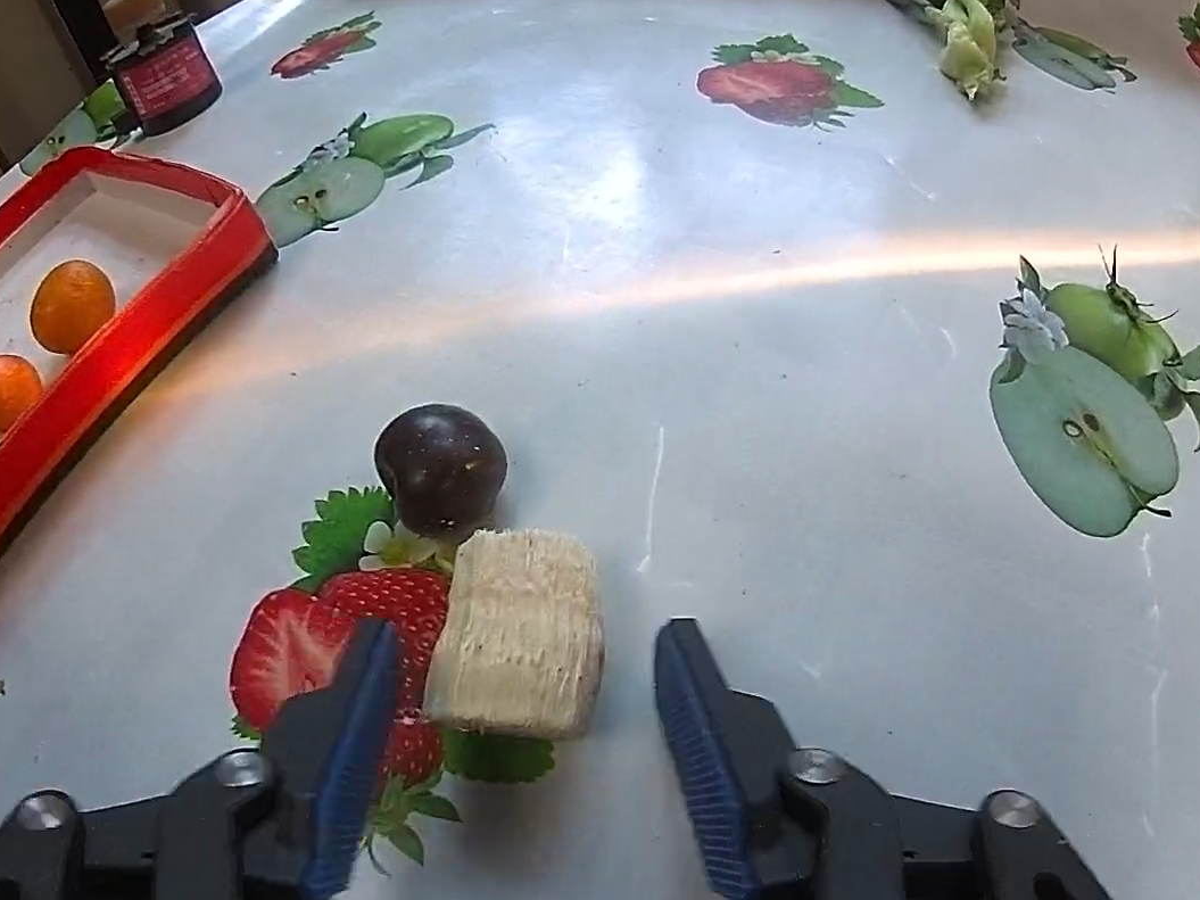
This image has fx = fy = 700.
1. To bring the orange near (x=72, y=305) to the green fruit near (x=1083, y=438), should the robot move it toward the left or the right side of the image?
right
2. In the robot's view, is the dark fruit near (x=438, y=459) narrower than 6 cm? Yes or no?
yes
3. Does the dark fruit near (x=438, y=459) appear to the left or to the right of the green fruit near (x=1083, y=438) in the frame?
left
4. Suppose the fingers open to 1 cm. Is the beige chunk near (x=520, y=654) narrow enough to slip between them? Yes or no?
no
